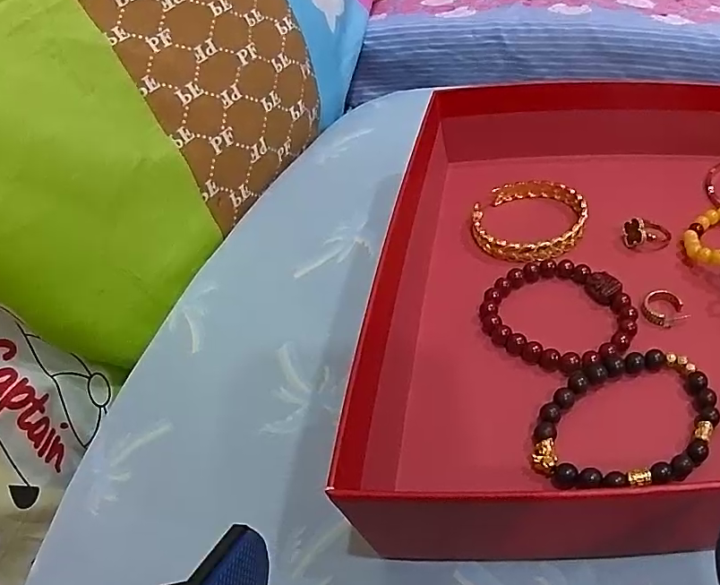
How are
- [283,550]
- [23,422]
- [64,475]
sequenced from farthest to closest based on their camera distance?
[64,475] > [23,422] > [283,550]

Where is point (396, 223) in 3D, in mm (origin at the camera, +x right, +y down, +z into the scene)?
(13, -27, 212)

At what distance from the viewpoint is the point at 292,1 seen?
0.372 meters

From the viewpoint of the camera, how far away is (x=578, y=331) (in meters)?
0.207

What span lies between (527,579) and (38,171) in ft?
0.904

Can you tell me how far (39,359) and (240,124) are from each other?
0.186 meters

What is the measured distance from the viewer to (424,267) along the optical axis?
0.250m

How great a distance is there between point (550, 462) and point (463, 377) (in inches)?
2.07

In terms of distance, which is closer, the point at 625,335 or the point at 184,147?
the point at 625,335

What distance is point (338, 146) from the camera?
385 mm

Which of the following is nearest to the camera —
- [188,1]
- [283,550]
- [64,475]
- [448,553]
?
[448,553]

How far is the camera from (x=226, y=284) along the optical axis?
29.5 centimetres

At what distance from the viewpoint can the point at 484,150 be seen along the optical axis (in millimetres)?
312

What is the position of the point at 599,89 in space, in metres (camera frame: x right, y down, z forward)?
(0.125, -0.117, 0.270)

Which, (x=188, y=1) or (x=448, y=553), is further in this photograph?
(x=188, y=1)

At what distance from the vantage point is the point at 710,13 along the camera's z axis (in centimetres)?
39.3

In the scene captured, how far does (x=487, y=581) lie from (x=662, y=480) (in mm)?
64

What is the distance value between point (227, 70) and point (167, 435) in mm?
227

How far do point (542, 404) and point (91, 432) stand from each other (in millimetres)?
252

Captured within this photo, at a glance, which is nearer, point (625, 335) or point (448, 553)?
point (448, 553)

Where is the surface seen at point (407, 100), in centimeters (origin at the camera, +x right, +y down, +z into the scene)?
(3.3, -15.5, 42.8)

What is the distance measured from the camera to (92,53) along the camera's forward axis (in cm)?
26.2

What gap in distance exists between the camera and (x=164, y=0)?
0.960 feet
